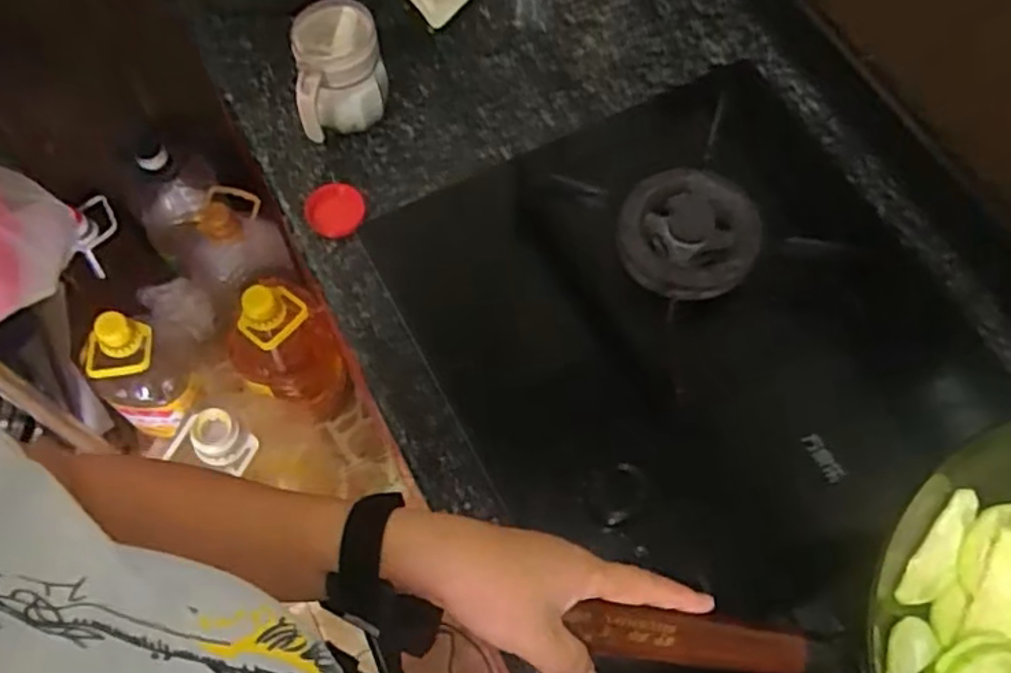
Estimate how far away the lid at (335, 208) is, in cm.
78.4
